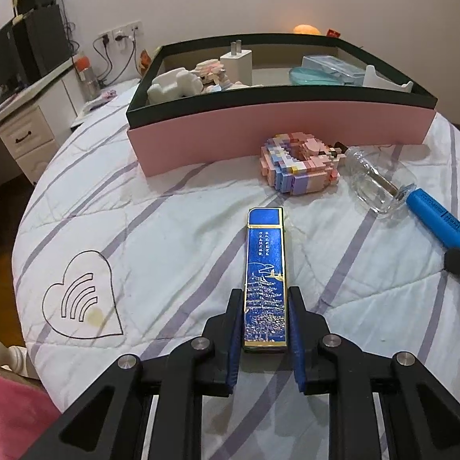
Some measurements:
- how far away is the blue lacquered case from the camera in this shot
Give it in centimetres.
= 10.9
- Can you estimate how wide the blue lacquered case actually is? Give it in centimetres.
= 1.8
